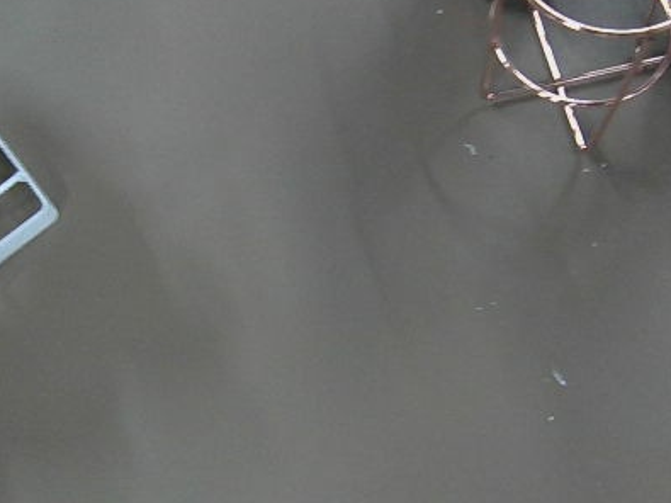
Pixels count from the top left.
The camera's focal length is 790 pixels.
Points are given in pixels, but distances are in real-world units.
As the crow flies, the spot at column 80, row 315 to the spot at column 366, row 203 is 16.0 cm.
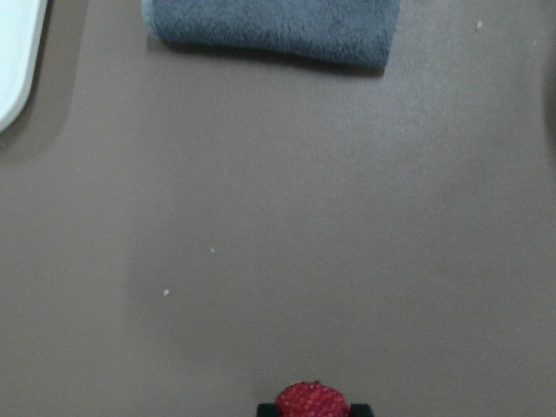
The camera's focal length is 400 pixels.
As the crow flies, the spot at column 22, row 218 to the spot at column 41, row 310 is 4.7 cm.
